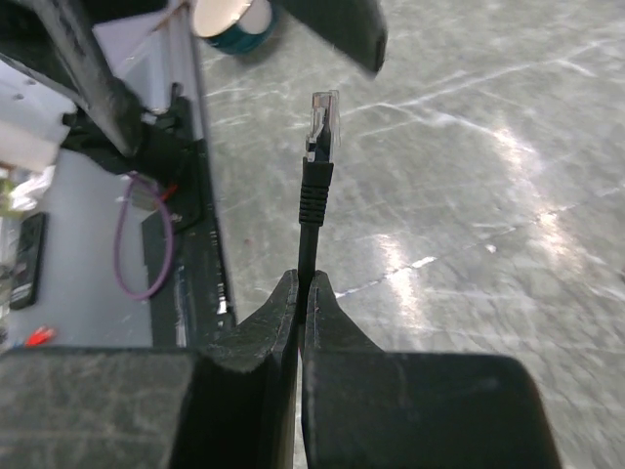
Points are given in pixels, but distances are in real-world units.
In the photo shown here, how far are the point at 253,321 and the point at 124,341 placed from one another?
0.471 metres

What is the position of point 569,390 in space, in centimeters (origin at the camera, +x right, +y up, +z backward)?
(15.9, -10.1, -24.3)

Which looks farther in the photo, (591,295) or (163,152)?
(163,152)

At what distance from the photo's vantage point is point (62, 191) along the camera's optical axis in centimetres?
68.0

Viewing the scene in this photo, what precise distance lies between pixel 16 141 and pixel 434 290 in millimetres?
756

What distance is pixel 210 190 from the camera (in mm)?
471

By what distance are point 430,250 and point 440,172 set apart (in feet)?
0.221

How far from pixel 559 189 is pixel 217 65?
45.4 centimetres

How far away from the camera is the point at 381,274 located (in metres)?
0.329

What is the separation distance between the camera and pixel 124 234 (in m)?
0.544

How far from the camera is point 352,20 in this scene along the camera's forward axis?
4.39 inches

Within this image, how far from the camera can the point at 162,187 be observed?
0.497 meters

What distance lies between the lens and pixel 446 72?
343 millimetres

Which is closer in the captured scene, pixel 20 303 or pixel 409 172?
pixel 409 172

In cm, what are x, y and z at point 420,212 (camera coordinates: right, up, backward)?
(8.5, 1.7, -32.4)

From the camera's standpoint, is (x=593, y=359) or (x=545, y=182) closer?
(x=593, y=359)

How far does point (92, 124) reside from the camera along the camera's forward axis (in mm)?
376
